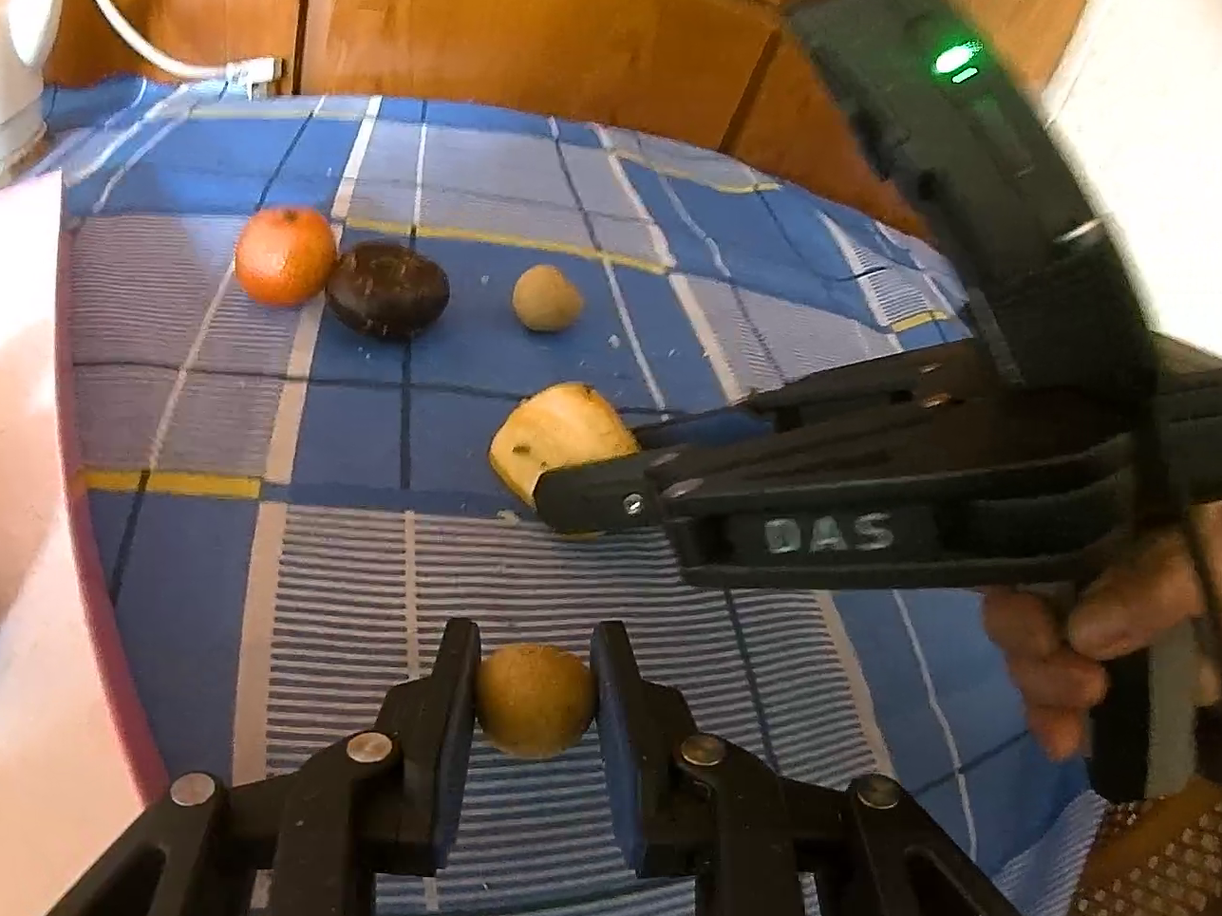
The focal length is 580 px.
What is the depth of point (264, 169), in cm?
26.4
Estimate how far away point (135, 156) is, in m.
0.247
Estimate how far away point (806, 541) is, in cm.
8.4
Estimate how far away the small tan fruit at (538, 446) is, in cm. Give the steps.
True size ≈ 4.0 cm
Endpoints: (493, 469), (613, 409)
Size in the image = √((613 - 493)² + (469 - 409)²) = 134 px
Depth = focal length × true size / size in the image = 580 × 4.0 / 134 = 17.3 cm
